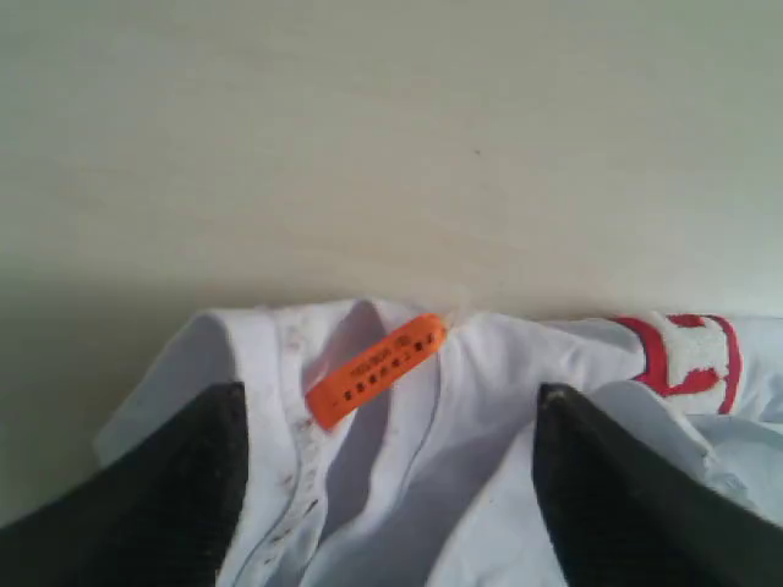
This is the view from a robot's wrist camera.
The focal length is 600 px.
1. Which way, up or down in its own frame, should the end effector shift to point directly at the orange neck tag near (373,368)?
down
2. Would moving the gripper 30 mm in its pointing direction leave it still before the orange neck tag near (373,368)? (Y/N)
Y
